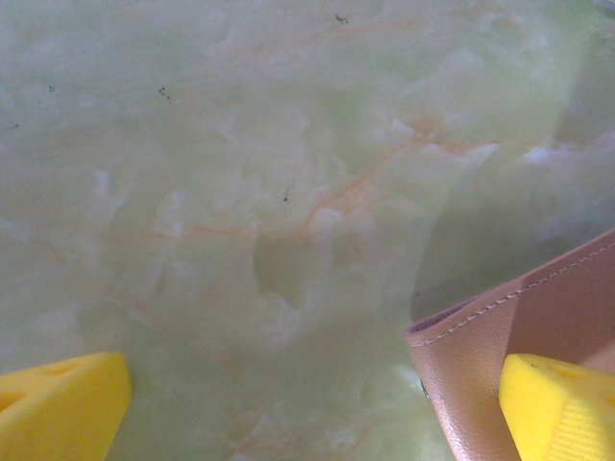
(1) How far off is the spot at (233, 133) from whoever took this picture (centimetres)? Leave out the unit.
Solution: 10
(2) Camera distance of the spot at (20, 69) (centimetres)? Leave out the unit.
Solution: 10
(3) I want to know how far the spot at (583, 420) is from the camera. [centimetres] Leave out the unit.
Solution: 6
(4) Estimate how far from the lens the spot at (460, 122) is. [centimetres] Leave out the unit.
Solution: 11
